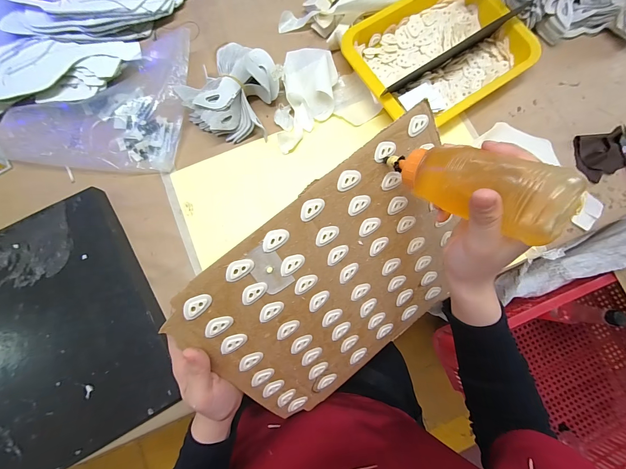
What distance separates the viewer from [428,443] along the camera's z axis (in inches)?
12.78

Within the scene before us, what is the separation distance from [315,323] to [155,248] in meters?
0.25

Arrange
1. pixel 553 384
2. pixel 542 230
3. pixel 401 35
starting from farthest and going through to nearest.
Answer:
1. pixel 553 384
2. pixel 401 35
3. pixel 542 230

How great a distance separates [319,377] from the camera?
1.072 ft

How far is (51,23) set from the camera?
0.42 m

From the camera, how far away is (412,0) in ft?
1.38

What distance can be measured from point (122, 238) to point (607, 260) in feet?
2.84

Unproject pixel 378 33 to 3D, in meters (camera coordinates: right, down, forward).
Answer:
(0.103, -0.317, 0.430)

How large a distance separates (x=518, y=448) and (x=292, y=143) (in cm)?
44.2

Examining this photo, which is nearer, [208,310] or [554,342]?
[208,310]

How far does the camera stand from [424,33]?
17.01 inches

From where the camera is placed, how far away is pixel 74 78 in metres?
0.40

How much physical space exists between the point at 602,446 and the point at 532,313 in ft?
1.41

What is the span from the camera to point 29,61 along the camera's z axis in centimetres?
39.2

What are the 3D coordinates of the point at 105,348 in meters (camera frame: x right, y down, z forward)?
(-0.252, 0.139, 0.331)

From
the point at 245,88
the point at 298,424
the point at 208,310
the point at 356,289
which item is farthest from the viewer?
the point at 245,88

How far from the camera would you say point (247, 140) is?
1.351 ft

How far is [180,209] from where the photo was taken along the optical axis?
0.39m

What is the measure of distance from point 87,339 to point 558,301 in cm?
81.5

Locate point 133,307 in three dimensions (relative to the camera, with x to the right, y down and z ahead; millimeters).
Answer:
(-227, 93, 346)

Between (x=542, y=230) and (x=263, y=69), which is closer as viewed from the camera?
(x=542, y=230)

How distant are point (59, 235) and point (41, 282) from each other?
6.3 cm

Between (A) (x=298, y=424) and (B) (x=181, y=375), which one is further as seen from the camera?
(A) (x=298, y=424)
